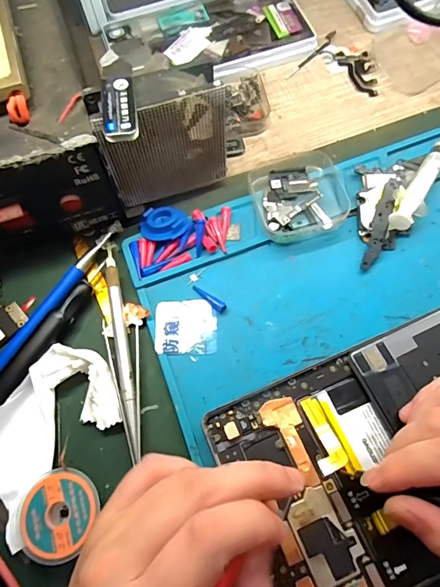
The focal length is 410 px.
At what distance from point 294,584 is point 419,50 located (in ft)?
1.35

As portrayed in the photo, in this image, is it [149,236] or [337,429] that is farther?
[149,236]

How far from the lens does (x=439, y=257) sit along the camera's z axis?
0.28 metres

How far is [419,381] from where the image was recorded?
0.781 ft

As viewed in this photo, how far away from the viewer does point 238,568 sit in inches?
6.52

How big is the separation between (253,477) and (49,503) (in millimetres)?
126

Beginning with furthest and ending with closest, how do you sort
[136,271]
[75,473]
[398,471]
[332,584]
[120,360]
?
[136,271], [120,360], [75,473], [332,584], [398,471]

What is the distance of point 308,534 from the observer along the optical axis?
0.22 m

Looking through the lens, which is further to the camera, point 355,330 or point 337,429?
point 355,330

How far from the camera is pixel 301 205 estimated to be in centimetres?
29.1

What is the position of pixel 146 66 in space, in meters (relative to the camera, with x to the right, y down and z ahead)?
(-0.065, -0.199, 0.356)

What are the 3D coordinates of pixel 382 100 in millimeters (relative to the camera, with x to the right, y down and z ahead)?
(136, -162, 339)

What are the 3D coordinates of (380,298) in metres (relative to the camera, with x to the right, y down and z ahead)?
(0.107, 0.003, 0.270)

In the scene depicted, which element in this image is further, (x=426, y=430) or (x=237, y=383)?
(x=237, y=383)

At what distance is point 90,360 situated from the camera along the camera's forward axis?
251mm

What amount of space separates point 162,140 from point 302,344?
0.16 metres

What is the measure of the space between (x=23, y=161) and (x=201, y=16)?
256mm

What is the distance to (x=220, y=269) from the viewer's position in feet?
0.93

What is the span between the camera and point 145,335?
0.27m

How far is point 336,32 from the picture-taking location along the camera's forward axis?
1.198 ft

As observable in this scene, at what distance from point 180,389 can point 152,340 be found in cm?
3.7

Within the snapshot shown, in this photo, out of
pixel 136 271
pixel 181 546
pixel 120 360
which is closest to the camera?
pixel 181 546

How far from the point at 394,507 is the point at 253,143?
0.27 m
